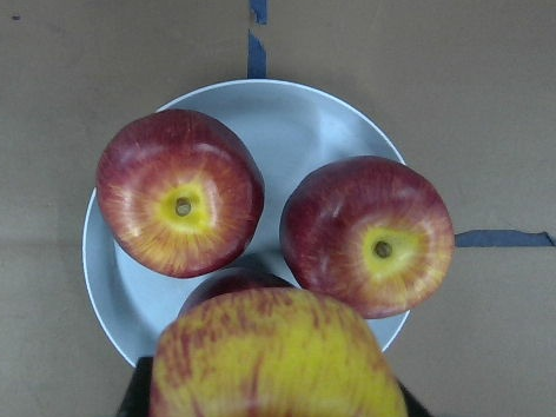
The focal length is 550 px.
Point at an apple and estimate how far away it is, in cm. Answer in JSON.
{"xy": [276, 376], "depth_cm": 11.5}
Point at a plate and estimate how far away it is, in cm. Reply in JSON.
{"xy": [295, 123], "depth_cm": 29.1}
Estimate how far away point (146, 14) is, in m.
0.287
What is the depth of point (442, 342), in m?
0.326
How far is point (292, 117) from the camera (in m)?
0.289
